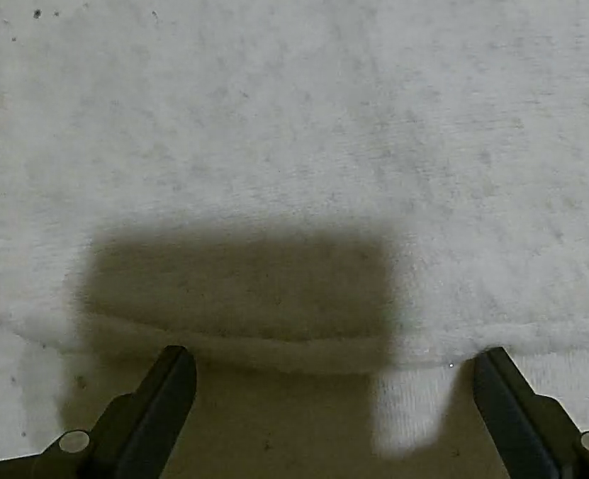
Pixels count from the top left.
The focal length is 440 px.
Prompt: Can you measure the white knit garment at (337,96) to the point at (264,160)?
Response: 2.4 cm.

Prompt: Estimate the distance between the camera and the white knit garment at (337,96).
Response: 10.5 cm.

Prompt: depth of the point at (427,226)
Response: 10.3 cm.

